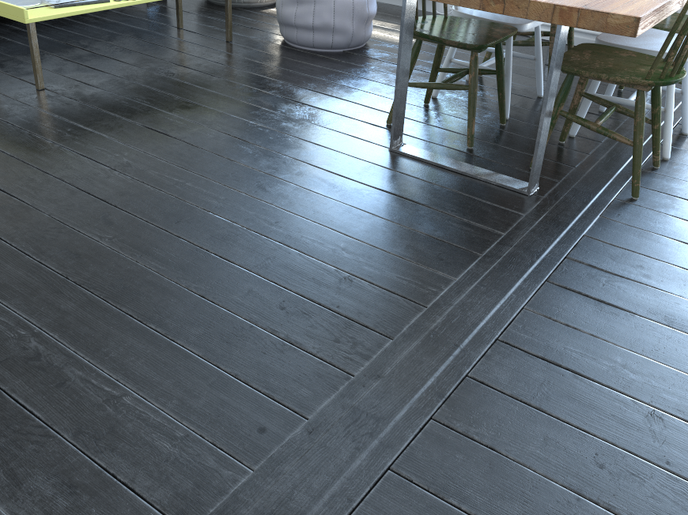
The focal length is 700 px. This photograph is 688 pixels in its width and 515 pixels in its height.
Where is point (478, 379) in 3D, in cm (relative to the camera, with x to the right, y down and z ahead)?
(32, 29, 169)

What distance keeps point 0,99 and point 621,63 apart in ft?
8.64

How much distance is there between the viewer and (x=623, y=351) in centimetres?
181

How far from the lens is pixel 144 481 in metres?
1.40

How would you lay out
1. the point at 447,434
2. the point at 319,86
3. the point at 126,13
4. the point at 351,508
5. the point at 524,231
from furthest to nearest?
the point at 126,13 → the point at 319,86 → the point at 524,231 → the point at 447,434 → the point at 351,508

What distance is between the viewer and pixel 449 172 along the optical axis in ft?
8.79

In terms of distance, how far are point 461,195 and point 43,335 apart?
145 cm

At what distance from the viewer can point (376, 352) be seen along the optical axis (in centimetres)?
176

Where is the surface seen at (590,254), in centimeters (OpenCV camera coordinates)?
(78, -1, 221)

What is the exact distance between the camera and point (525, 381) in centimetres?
170

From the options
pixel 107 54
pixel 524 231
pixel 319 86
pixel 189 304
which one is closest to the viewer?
pixel 189 304

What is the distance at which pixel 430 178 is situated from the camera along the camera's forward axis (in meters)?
2.62

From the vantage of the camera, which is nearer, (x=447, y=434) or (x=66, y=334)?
(x=447, y=434)

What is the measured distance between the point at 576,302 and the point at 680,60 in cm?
104

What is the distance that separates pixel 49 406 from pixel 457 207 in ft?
4.74

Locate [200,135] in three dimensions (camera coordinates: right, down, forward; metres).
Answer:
(-0.59, -0.50, 2.85)

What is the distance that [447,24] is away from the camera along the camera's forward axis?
2.91 metres

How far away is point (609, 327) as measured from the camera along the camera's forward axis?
1.89 metres

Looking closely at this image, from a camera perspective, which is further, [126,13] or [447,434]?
[126,13]

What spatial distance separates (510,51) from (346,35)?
1200 millimetres

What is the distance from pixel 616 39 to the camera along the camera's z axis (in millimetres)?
2847

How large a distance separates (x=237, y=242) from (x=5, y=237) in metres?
0.69
